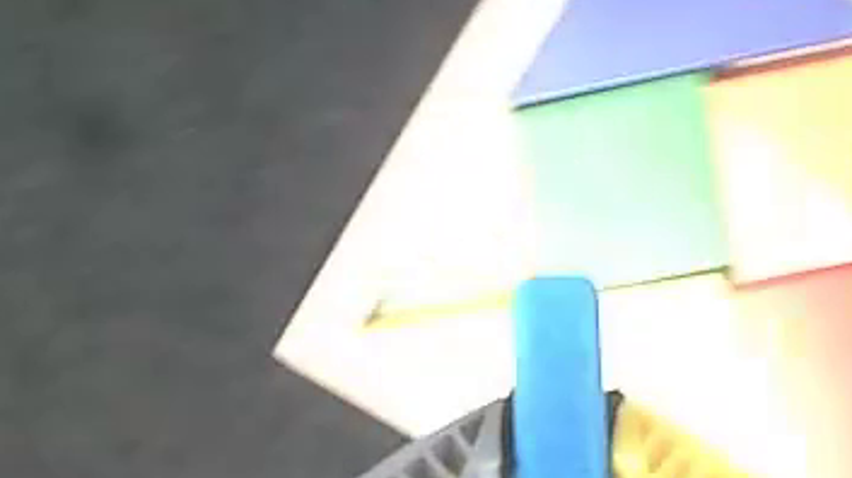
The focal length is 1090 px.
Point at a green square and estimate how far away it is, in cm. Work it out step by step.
Pixel: (626, 206)
Edge pixels: (611, 91), (641, 282)
Size in pixels = √((641 - 611)² + (282 - 91)²) = 193 px
Actual size ≈ 3.5 cm
Distance from the camera = focal length × actual size / size in pixels = 1090 × 3.5 / 193 = 19.8 cm
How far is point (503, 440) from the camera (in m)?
0.124
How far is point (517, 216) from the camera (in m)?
0.200
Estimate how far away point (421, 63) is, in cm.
19.5
